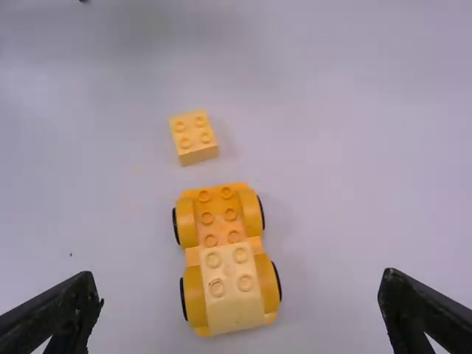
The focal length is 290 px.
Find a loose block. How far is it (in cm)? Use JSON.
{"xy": [193, 137], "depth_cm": 22.5}
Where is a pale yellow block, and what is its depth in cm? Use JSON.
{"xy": [232, 288], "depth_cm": 16.0}
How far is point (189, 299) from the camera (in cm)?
16.4
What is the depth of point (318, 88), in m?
0.279
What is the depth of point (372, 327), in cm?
18.9
